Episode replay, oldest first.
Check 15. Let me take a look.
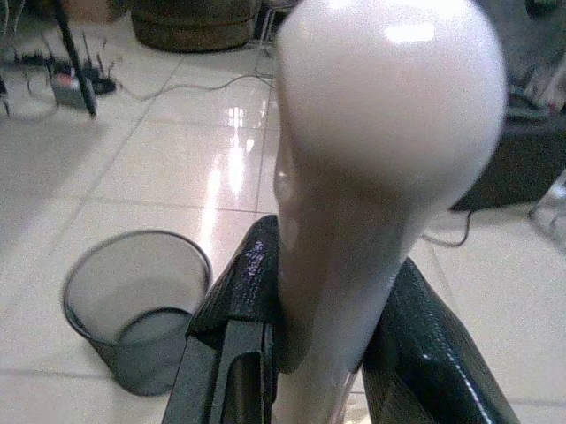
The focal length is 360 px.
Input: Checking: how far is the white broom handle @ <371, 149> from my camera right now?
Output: 5.5 cm
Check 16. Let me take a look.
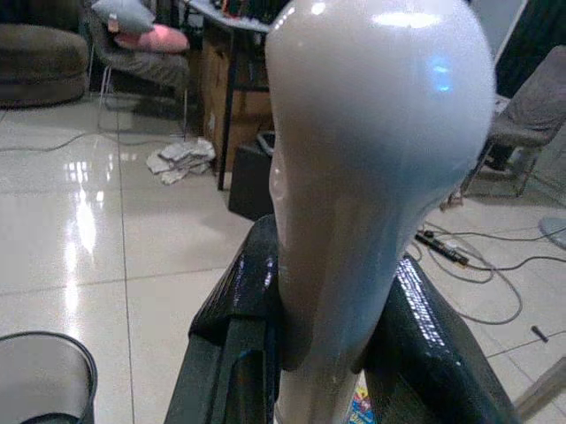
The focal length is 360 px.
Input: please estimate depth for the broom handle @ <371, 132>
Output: 6.3 cm
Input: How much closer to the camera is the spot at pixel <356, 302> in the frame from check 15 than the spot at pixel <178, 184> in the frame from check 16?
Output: 144.5 cm
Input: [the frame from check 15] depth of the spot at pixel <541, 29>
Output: 91.8 cm
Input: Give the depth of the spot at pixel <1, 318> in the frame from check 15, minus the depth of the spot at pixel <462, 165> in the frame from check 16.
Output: 69.6 cm
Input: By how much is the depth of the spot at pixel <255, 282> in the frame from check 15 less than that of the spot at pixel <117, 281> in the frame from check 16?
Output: 95.8 cm
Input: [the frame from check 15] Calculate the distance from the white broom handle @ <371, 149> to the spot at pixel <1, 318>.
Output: 97.7 cm
